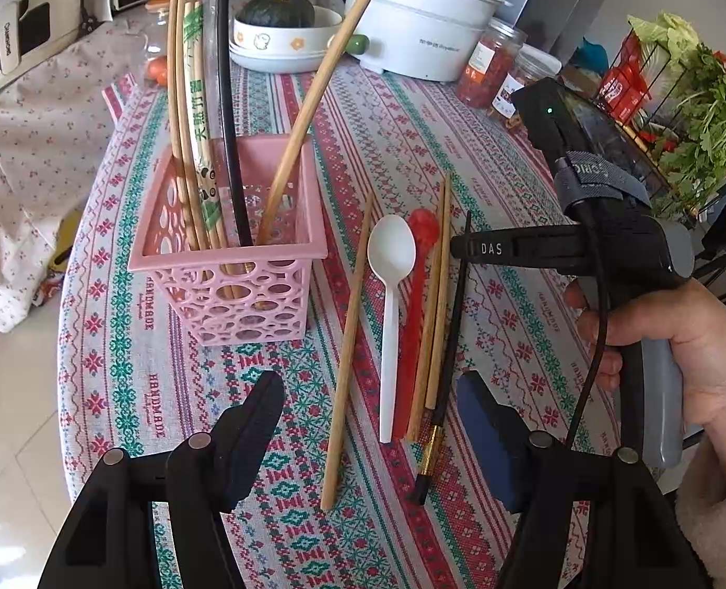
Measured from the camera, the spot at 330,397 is 18.9 centimeters away.
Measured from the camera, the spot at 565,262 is 12.4 centimeters away.
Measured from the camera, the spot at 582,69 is 164.7 centimeters away.
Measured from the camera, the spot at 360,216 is 26.1 centimeters away.
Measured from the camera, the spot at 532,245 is 13.7 centimeters away.
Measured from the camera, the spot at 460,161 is 33.2 centimeters away.
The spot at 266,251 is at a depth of 11.3 centimeters.
